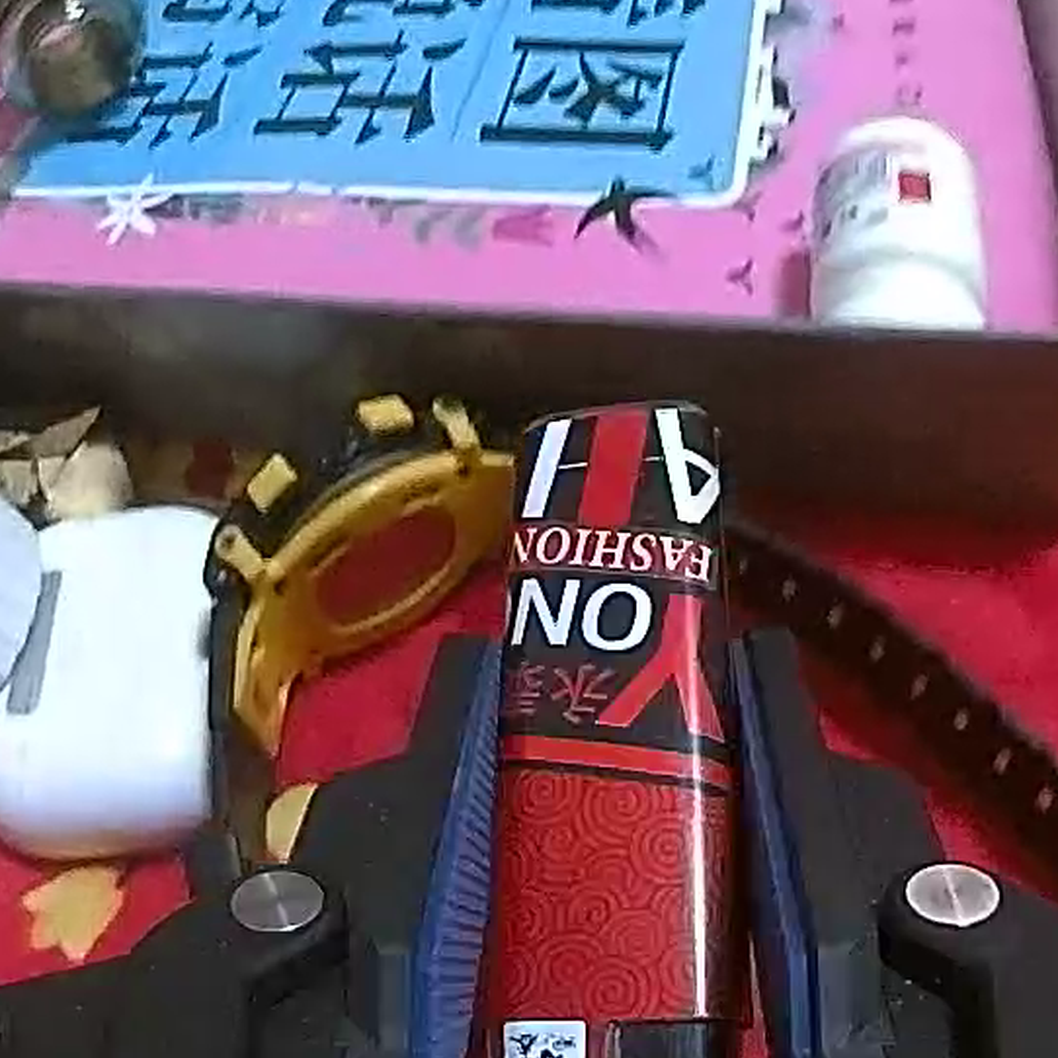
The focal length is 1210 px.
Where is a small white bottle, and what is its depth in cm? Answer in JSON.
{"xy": [900, 203], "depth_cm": 17.2}
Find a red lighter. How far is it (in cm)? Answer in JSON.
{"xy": [608, 1014], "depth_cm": 8.6}
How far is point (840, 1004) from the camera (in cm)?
6.8
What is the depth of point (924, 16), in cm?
25.2
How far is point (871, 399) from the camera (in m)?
0.160
